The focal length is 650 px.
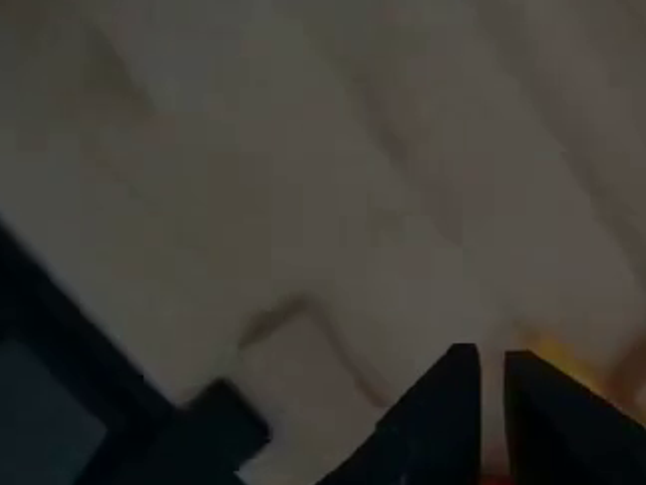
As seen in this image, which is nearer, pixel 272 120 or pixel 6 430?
pixel 272 120

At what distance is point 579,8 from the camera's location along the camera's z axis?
18.9cm

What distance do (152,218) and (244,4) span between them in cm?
6.8

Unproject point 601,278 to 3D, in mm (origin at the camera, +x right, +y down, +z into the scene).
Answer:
(94, 12, 206)

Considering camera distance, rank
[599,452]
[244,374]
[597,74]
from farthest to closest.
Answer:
[244,374], [597,74], [599,452]

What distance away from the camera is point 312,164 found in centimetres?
20.0

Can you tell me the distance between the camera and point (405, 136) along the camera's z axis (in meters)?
0.20

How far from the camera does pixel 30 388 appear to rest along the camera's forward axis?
217 mm

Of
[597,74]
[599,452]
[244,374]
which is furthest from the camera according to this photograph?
[244,374]

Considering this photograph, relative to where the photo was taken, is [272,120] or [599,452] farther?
[272,120]

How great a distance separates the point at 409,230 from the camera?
204 millimetres

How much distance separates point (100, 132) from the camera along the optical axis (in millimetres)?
200

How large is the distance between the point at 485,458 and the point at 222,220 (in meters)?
0.14

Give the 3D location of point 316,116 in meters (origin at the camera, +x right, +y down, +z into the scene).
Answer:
(-0.001, -0.037, 0.197)

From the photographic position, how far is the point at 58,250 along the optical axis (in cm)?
20.7

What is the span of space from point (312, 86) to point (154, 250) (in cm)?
6.8

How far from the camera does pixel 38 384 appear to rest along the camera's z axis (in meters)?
0.22

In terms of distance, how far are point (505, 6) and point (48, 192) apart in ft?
0.48

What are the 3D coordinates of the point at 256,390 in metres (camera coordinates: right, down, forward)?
(-0.021, 0.048, 0.216)

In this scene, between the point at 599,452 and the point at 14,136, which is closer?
the point at 599,452

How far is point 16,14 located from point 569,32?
0.516ft

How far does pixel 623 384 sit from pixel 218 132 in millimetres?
158

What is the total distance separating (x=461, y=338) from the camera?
211 millimetres
